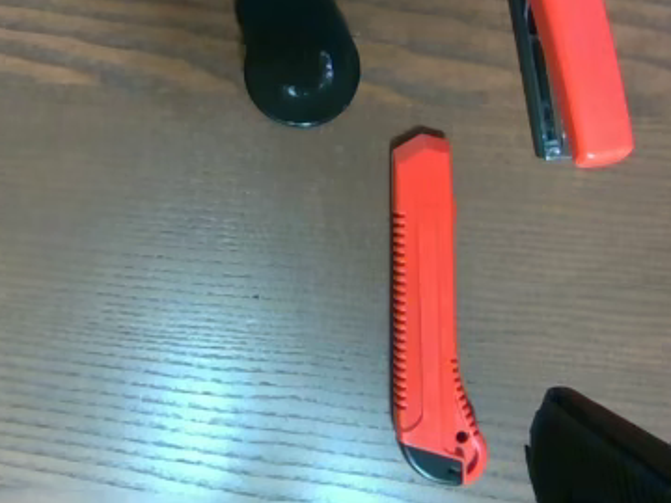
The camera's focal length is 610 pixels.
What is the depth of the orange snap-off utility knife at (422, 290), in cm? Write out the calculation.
Physical size ~ 14.4 cm
Endpoints: (405, 143), (446, 481)
Size in pixels = sqrt((446 - 405)**2 + (481 - 143)**2) = 340 px
Distance from the camera = focal length * physical size / size in pixels = 610 * 14.4 / 340 = 25.8 cm
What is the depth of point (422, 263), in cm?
25.2
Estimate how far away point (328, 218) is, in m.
0.26
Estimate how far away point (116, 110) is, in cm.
26.2
